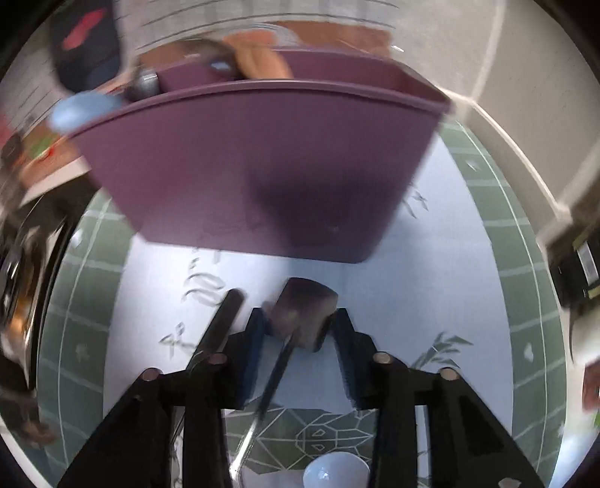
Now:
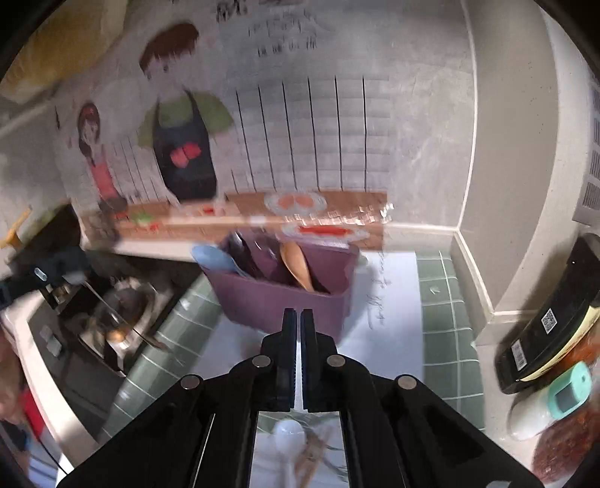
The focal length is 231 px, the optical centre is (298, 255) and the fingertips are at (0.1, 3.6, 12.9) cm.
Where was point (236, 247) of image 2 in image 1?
[143, 92]
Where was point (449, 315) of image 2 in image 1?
[502, 200]
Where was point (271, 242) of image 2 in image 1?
[219, 52]
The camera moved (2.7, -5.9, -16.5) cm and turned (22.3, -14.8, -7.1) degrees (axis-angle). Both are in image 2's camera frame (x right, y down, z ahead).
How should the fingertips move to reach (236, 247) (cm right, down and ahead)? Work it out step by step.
Match in image 1: (143, 92)
Lens distortion: too large to triangulate
Depth by eye: about 32.2 cm
Right of the camera: about -8.9 cm
Down from the camera: about -1.1 cm
From the fingertips = (right, down, depth) - fingertips = (-8.9, -1.1, 32.2) - (0.1, 3.6, 12.9) = (-9.0, -4.7, 19.3) cm
If I closed now, would that point be between the fingertips? no
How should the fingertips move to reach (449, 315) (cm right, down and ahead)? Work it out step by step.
Match in image 1: (502, 200)
Lens distortion: too large to triangulate
Depth by eye: about 27.2 cm
Right of the camera: about 21.5 cm
Down from the camera: about 8.6 cm
From the fingertips = (right, down, depth) - fingertips = (21.5, 8.6, 27.2) - (0.1, 3.6, 12.9) = (21.4, 5.0, 14.3) cm
If I closed now, would that point be between the fingertips? no
